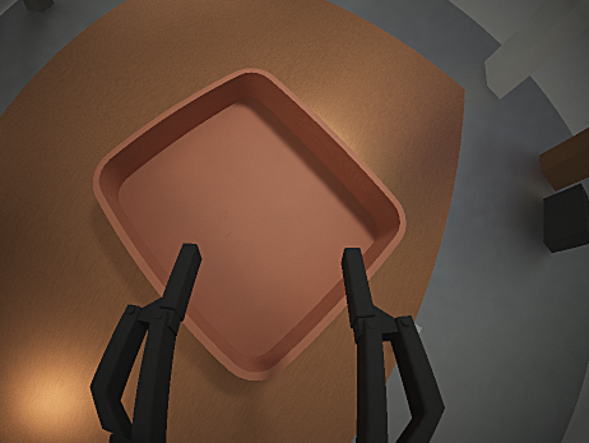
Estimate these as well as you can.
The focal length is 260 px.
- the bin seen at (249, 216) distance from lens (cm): 26.7
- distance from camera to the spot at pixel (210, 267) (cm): 24.6
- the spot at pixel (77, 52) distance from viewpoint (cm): 26.8
